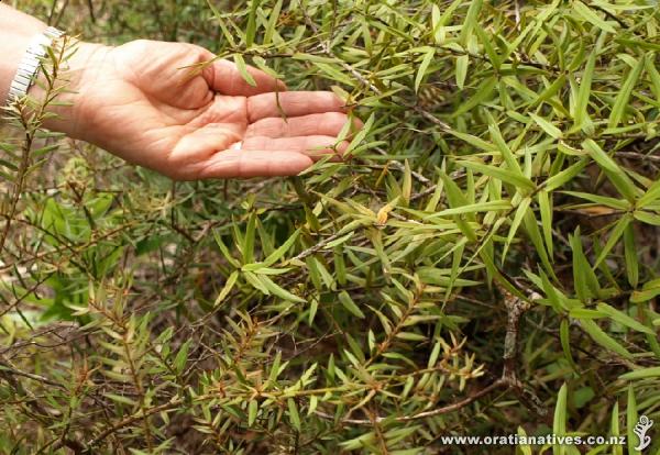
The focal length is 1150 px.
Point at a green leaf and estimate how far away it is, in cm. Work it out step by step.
Pixel: (499, 174)
Endpoints: (457, 162), (535, 186)
Span in pixels = √((535 - 457)² + (186 - 162)²) = 82 px
Physical span ≈ 4.3 cm
Distance from the camera = focal length × physical span / span in pixels = 1150 × 4.3 / 82 = 60.3 cm
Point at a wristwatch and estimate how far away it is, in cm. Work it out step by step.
Pixel: (31, 64)
Endpoints: (8, 103), (53, 26)
Span in pixels = √((53 - 8)² + (103 - 26)²) = 89 px
Physical span ≈ 6.6 cm
Distance from the camera = focal length × physical span / span in pixels = 1150 × 6.6 / 89 = 85.3 cm
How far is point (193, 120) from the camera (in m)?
0.890
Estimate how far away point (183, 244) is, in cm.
93.8
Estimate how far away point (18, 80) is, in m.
0.851
